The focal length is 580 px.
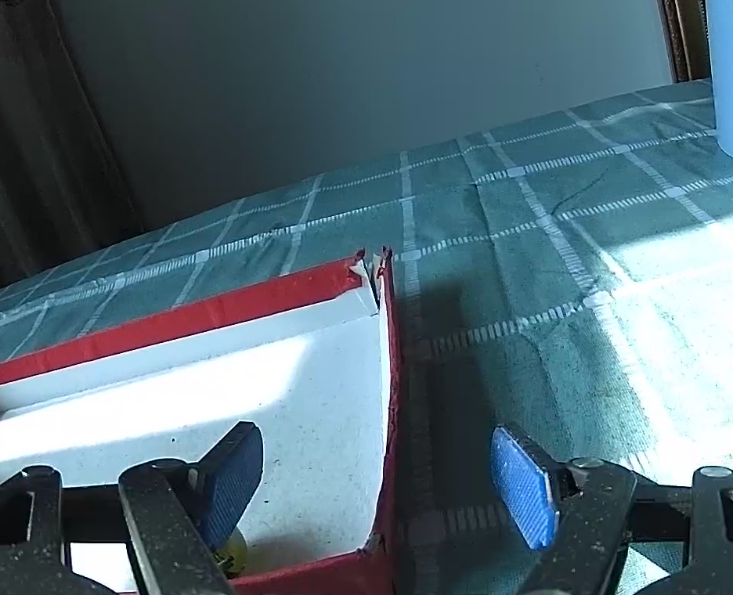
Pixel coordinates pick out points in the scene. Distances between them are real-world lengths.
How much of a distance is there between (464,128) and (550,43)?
0.231m

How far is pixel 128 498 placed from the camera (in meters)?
0.082

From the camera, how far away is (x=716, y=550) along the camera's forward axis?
0.060 m

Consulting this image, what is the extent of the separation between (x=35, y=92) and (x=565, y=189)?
1195mm

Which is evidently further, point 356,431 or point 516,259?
point 516,259

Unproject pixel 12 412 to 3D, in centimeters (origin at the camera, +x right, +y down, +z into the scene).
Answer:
(-24.4, 7.9, 34.7)

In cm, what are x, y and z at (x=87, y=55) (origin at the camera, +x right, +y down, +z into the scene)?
(-65.7, -56.7, 118.3)

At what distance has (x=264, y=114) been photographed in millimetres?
1156

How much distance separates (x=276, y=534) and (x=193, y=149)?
1.174m

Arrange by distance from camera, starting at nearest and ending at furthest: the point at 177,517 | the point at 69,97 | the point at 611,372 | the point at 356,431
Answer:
1. the point at 177,517
2. the point at 611,372
3. the point at 356,431
4. the point at 69,97

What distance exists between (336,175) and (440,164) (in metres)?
0.124

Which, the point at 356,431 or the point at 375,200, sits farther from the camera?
the point at 375,200

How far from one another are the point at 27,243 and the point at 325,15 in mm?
738

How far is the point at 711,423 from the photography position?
6.95 inches

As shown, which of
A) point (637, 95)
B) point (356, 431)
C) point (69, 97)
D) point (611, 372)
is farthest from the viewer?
point (69, 97)

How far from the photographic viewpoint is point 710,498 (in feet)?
0.245

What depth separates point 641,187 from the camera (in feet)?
1.179

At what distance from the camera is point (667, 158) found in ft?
1.276

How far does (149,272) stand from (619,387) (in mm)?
421

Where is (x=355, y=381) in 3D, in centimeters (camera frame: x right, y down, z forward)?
(-0.5, 3.9, 27.2)

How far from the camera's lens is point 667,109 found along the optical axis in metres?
0.493

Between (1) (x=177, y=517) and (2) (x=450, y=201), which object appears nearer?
(1) (x=177, y=517)

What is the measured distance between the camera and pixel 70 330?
17.80 inches
